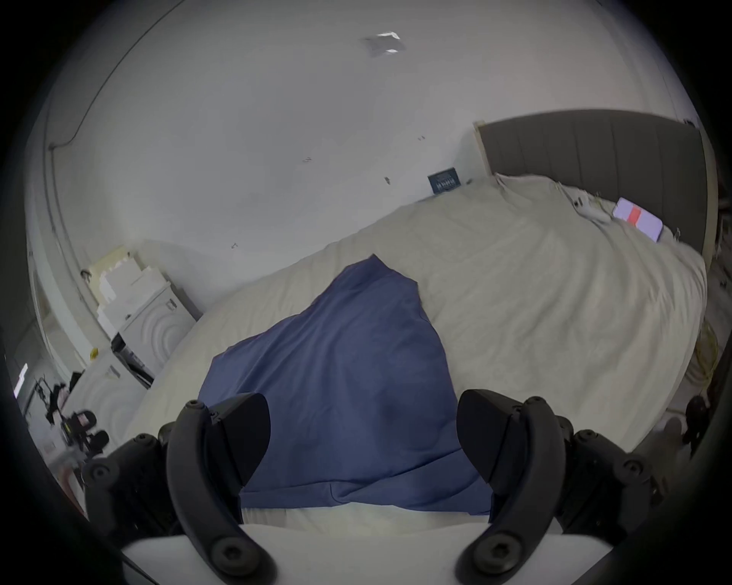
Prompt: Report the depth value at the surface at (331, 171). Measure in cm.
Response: I'd estimate 102.2 cm.

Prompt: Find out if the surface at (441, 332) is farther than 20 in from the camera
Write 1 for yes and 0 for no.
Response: 0

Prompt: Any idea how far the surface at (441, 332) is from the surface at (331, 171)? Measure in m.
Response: Looks like 1.024 m.

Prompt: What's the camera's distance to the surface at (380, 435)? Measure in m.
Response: Depth: 0.244 m.

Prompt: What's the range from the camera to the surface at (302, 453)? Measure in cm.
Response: I'd estimate 25.8 cm.

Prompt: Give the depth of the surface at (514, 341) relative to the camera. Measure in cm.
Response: About 26.7 cm from the camera.

